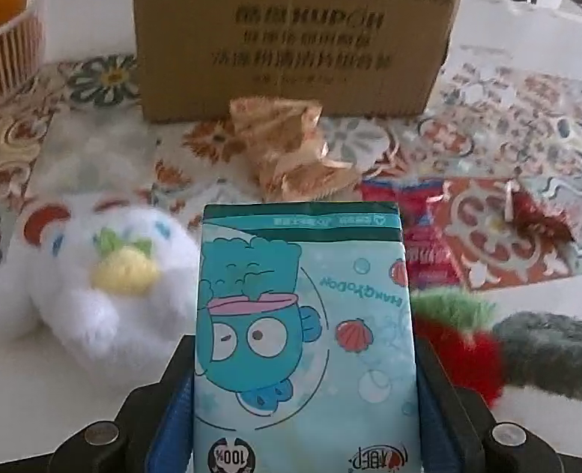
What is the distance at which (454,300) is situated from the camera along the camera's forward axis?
17.3cm

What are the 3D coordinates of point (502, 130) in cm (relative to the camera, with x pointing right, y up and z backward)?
(19.1, 9.6, -38.0)

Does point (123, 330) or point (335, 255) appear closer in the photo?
point (335, 255)

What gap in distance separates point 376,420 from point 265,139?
0.229 m

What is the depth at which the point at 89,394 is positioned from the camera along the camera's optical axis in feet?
0.649

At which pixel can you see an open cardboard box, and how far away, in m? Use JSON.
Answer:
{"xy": [295, 22], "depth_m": 0.283}

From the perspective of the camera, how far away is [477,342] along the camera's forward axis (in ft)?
0.541

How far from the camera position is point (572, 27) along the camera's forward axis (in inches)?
26.03

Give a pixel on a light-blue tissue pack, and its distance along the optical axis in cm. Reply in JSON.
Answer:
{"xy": [302, 344], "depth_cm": 10.0}

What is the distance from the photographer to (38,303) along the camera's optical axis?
0.603ft

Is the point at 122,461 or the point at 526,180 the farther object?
the point at 526,180

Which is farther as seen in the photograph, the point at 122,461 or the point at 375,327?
the point at 375,327

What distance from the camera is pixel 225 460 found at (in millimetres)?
90

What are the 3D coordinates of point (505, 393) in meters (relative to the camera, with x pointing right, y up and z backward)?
(0.114, -0.084, -0.217)

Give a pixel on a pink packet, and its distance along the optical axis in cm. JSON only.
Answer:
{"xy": [422, 232], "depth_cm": 25.2}

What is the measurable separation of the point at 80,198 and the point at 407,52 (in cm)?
25.2

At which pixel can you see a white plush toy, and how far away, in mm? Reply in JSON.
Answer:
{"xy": [93, 291], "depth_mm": 162}

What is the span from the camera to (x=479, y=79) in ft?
1.459

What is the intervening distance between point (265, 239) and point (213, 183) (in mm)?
193

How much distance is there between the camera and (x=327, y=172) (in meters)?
0.292

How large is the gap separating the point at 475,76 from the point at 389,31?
0.198 metres
